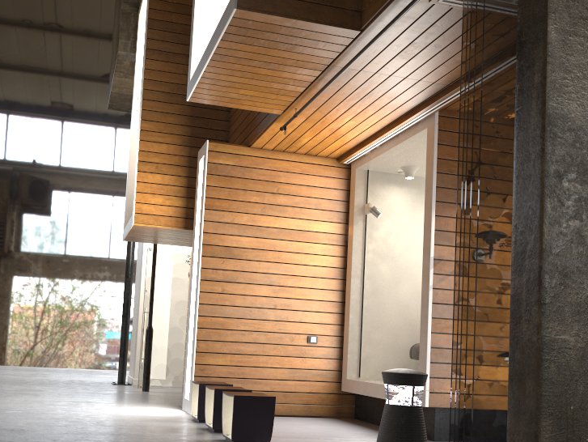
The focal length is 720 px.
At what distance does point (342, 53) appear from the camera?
5694mm

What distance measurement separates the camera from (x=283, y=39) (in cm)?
548

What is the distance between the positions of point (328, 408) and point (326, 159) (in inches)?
115

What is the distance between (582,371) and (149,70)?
26.7 feet

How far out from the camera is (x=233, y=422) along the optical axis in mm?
5471

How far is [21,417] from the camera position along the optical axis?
651 centimetres

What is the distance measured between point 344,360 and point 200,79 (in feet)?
12.1

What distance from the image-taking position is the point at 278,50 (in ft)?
18.6

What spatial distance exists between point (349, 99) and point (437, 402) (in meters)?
2.85

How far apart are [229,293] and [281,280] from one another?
2.10ft

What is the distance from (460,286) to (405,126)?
3.39 meters

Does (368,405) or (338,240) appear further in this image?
(338,240)

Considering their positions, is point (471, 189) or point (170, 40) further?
point (170, 40)

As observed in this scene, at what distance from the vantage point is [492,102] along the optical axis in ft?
13.4

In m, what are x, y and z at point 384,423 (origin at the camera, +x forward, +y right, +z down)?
(4.10, 0.53, 1.18)

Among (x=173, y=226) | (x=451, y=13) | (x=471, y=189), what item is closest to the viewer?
(x=471, y=189)

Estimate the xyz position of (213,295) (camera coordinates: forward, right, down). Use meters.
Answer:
(7.96, -0.90, 0.83)

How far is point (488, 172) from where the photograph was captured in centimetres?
400

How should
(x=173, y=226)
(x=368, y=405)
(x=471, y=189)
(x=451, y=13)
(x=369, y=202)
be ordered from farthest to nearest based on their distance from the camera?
1. (x=173, y=226)
2. (x=369, y=202)
3. (x=368, y=405)
4. (x=451, y=13)
5. (x=471, y=189)

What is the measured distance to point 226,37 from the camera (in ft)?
18.0

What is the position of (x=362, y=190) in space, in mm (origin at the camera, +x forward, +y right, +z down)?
(8517, 804, -350)

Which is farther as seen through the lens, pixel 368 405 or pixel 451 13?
pixel 368 405

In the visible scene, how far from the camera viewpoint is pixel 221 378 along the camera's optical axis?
7.84 metres
